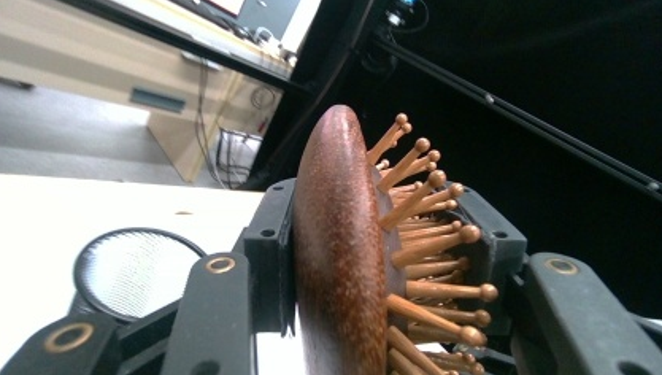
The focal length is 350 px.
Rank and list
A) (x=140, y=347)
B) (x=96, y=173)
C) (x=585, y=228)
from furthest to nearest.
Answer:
(x=96, y=173) → (x=585, y=228) → (x=140, y=347)

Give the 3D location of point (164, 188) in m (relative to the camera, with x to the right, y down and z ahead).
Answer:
(-0.250, 0.001, 0.516)

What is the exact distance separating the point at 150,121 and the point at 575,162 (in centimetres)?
200.1

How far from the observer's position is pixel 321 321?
2.64 inches

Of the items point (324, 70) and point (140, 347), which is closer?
point (140, 347)

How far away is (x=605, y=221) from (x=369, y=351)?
1.23 metres

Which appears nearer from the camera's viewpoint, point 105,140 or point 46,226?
point 46,226

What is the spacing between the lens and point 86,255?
208 mm

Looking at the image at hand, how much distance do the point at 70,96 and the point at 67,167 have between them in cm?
69.5

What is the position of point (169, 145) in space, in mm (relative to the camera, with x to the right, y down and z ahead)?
(-844, -219, 1795)

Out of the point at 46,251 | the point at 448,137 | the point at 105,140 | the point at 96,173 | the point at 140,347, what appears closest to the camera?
the point at 140,347

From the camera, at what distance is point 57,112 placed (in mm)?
1618

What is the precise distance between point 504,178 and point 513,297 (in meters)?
1.21

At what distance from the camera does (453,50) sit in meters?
1.26

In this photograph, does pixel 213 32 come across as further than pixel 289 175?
No

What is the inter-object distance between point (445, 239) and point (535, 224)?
1.21 m

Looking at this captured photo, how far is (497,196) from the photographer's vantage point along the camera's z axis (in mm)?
1174

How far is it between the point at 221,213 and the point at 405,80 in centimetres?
110.2

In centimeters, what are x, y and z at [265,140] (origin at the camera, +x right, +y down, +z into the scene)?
(-28.8, -20.7, 152.5)

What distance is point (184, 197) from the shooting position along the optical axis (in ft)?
1.70

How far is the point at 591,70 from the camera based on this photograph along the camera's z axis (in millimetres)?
1001

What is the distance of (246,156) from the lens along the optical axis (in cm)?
188.8

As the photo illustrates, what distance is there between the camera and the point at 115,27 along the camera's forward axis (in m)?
1.16
